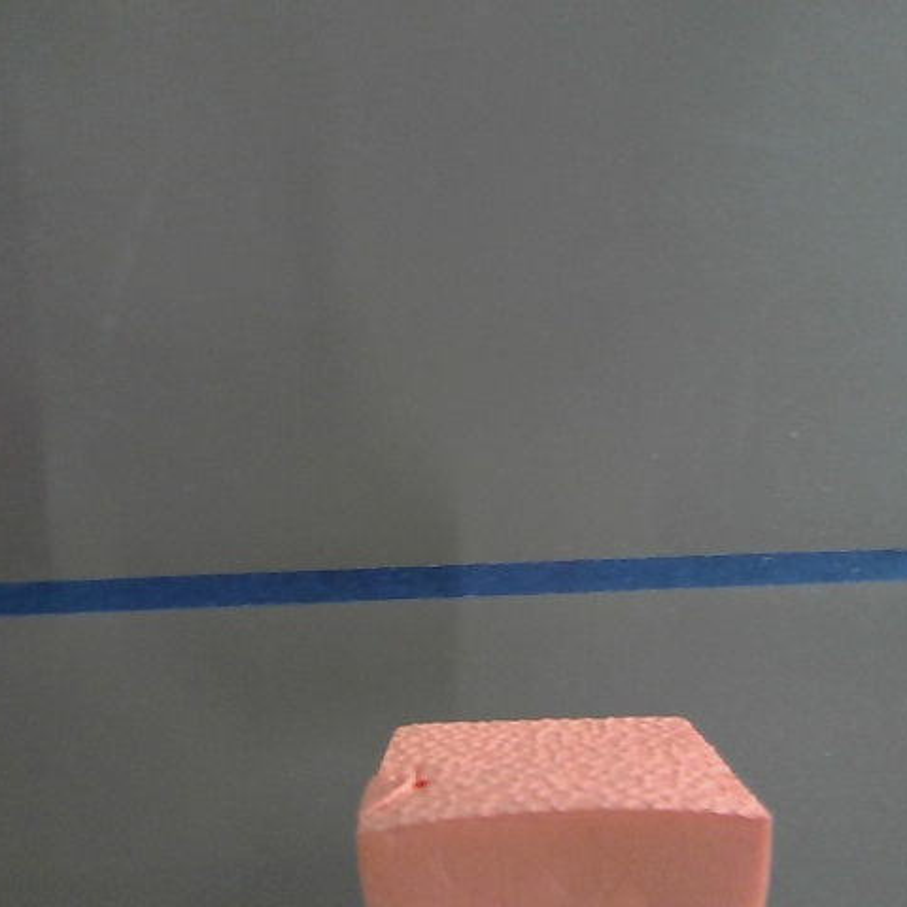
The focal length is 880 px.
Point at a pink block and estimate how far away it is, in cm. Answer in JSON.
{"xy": [575, 811], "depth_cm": 12.2}
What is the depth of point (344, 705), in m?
0.258
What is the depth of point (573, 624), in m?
0.263
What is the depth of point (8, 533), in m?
0.255
